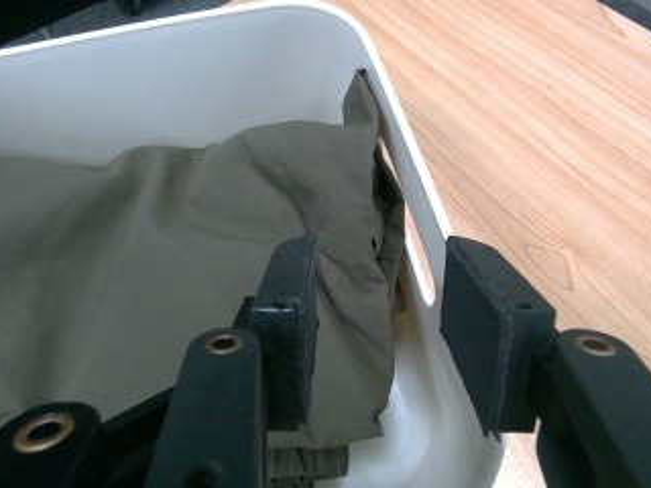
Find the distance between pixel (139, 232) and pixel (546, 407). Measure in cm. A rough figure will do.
roughly 17 cm

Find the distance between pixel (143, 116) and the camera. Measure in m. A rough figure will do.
roughly 0.22 m

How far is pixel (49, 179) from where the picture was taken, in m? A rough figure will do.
roughly 0.21 m

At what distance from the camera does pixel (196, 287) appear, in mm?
roughly 176 mm

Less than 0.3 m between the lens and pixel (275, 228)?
yes

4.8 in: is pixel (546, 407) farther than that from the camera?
no

